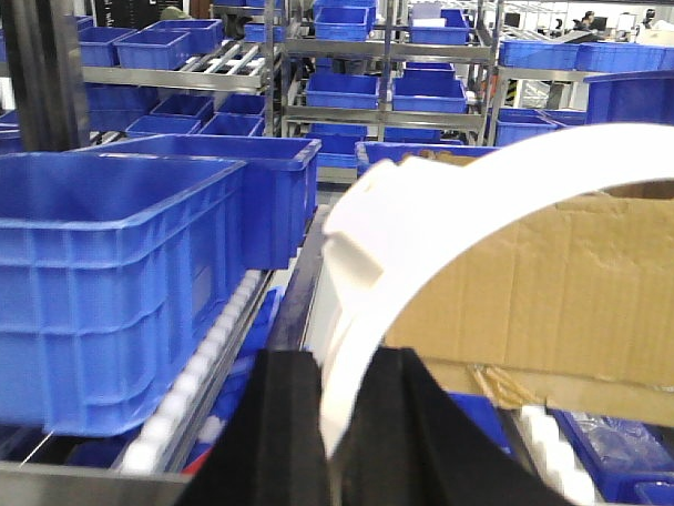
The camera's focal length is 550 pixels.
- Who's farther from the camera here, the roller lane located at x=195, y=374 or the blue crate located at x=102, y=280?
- I think the roller lane.
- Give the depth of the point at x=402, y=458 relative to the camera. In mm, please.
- 85mm.
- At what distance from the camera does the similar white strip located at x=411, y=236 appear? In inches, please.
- It's 4.3in away.
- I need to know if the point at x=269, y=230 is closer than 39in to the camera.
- yes
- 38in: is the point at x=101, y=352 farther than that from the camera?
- no
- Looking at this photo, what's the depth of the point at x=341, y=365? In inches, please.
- I'd say 3.9in.
